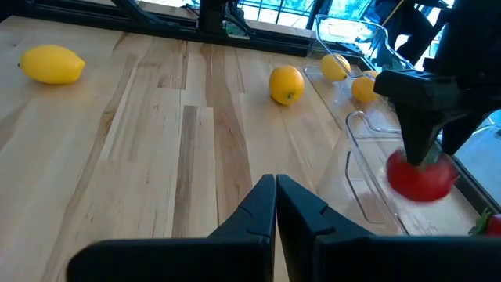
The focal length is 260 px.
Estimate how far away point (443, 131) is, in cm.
29.0
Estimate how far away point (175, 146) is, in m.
0.33
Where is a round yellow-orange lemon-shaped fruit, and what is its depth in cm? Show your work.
Position in the image: (364, 94)
Edge pixels: (360, 76), (366, 102)
Apparent size = sqrt((366 - 360)**2 + (102 - 76)**2) = 27 px
True size ~ 5.0 cm
Distance = focal length * true size / apparent size = 260 * 5.0 / 27 = 48.1 cm
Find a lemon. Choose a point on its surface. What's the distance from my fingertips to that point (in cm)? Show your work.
Where the fingertips would meet: at (279, 185), depth ~ 10.9 cm
Lemon: at (51, 63), depth ~ 33.3 cm
Ahead = object depth - fingertip depth = 33.3 - 10.9 = 22.4 cm
Right of the fingertips ~ -27.9 cm
Down from the fingertips ~ -12.2 cm
Total distance = sqrt(ahead**2 + right**2 + down**2) = sqrt(22.4**2 + (-27.9)**2 + (-12.2)**2) = 37.8 cm
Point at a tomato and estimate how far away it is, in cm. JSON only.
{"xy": [423, 185], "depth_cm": 27.1}
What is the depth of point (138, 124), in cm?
33.9
